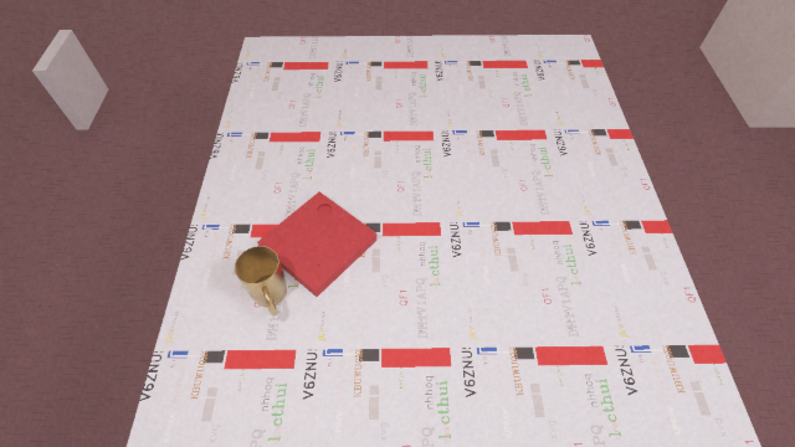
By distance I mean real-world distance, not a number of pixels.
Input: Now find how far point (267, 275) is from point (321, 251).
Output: About 11.0 centimetres.
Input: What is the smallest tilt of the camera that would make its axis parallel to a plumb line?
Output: About 35 deg.
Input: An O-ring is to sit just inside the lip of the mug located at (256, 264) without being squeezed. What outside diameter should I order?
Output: About 7.2 centimetres.
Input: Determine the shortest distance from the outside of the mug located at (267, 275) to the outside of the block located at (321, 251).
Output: About 1.4 centimetres.
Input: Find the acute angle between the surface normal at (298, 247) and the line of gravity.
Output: About 0 deg.
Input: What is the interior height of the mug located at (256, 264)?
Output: About 9.4 centimetres.
